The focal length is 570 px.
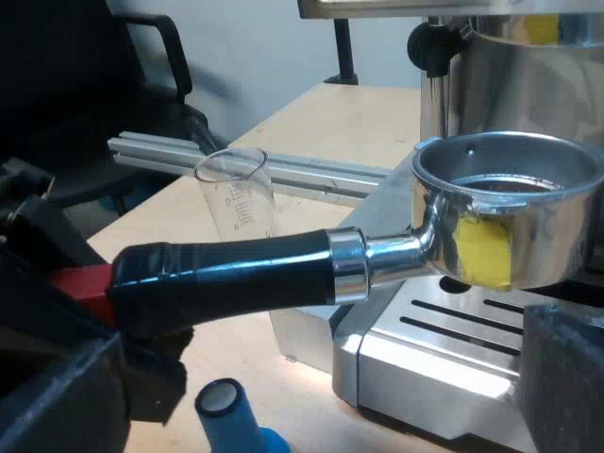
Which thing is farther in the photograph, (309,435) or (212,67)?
(212,67)

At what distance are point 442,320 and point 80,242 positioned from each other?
19.7cm

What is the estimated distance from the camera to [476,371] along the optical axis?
0.291 metres

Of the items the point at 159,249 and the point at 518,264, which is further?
the point at 159,249

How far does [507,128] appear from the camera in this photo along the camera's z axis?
1.110 feet

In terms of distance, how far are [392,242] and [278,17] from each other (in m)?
1.276

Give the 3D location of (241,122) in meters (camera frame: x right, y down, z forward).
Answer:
(-0.197, -0.326, 1.639)

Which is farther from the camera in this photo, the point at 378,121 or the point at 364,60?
the point at 364,60

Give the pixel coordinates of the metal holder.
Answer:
[511, 212]

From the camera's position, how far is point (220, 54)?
153.3 centimetres

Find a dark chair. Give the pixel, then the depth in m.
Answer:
[94,76], 1.569 m

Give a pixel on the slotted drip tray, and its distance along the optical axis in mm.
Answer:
(453, 343), 306 mm

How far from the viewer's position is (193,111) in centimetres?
144.8

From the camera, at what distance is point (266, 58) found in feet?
4.753

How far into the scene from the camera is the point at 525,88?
0.321 m

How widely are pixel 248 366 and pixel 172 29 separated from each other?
1.256 metres

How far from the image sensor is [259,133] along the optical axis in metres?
0.733

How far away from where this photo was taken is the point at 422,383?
0.302 metres

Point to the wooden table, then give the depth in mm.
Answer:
[369, 113], 724 mm

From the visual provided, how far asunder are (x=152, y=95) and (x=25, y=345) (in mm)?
1577

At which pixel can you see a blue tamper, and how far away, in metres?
(231, 411), 0.280 metres

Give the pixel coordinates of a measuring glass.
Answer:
[236, 194]

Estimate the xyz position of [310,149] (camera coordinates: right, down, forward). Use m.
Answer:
(-0.001, -0.101, 0.666)
